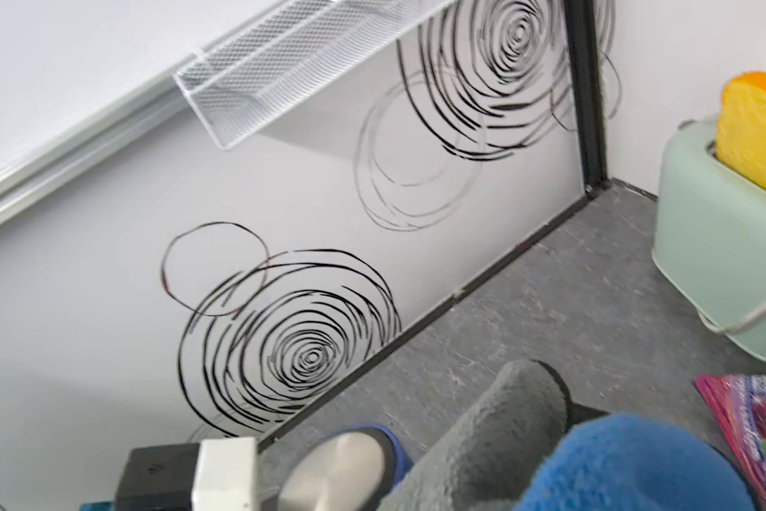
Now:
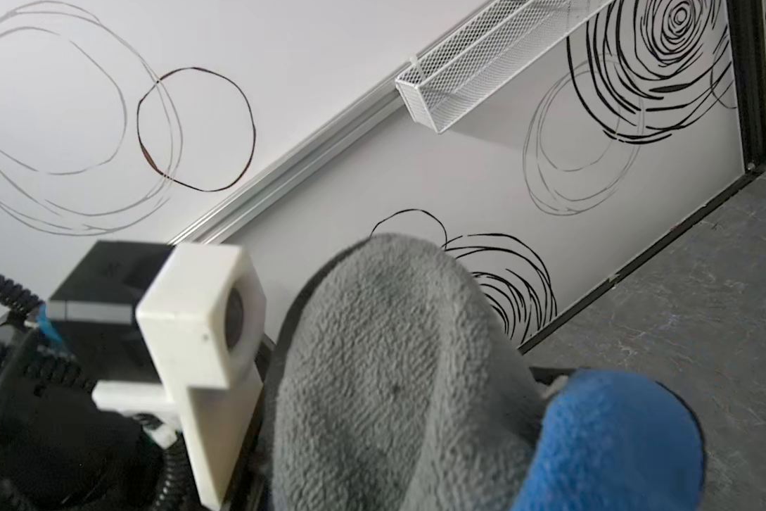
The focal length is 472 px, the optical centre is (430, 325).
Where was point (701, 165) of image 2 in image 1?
[542, 185]
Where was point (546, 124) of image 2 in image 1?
[379, 135]
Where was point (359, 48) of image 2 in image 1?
[126, 29]
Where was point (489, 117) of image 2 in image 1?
[311, 123]
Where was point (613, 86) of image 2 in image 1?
[451, 99]
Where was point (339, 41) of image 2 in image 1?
[96, 17]
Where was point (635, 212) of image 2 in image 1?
[479, 229]
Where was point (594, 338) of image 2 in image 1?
[427, 365]
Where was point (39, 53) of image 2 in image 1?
out of view
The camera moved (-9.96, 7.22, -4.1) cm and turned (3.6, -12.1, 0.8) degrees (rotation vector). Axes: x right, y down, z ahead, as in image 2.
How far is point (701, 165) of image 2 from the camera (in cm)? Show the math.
Same point in image 1: (542, 185)
Lens distortion: small, but non-square pixels can throw off triangulation
Depth ≈ 76.6 cm
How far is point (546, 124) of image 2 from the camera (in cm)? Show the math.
Same point in image 1: (379, 135)
Lens distortion: small, but non-square pixels can throw off triangulation
Depth ≈ 64.8 cm
